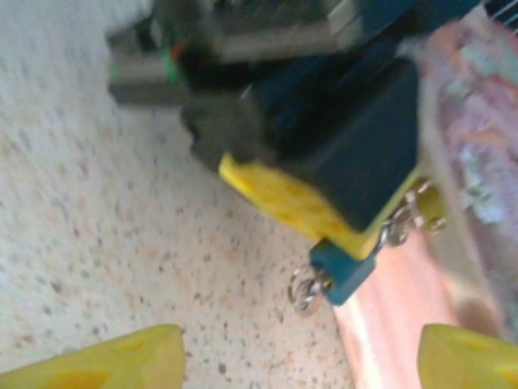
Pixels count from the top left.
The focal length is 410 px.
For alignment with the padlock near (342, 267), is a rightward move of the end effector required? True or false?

True.

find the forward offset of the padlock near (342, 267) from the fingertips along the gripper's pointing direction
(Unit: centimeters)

5.2 centimeters.

